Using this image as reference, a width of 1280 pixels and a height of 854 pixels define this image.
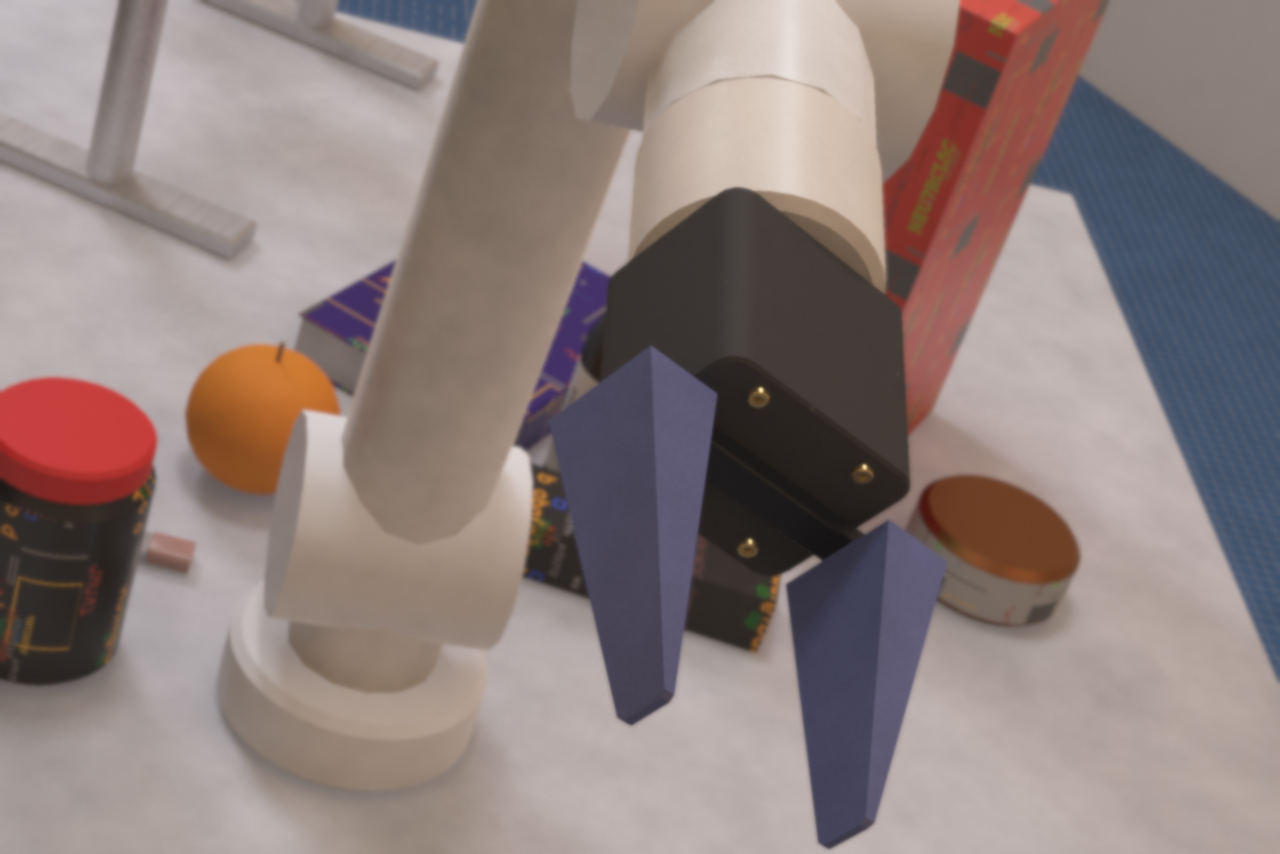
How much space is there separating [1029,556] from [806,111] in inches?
23.94

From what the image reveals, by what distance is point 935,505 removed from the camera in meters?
1.187

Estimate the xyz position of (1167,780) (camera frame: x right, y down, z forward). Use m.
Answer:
(0.243, 0.163, 1.116)

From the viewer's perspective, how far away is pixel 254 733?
0.945m

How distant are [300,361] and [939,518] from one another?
12.68 inches

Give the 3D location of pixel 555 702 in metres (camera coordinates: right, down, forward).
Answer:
(-0.036, 0.118, 1.032)

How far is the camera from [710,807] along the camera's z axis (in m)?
1.006

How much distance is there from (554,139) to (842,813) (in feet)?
1.088

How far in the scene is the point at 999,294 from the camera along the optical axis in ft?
4.856

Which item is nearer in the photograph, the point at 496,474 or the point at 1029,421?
the point at 496,474

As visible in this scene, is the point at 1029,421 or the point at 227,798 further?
the point at 1029,421

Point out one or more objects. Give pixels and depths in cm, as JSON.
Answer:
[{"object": "jar", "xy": [69, 524], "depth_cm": 89.8}, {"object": "can", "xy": [996, 549], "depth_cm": 117.0}]

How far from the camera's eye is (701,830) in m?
0.992

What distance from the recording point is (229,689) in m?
0.954

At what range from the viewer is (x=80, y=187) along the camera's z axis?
1.255m

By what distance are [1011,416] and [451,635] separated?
519 mm

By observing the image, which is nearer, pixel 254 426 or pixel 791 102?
pixel 791 102

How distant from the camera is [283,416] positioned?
41.50 inches
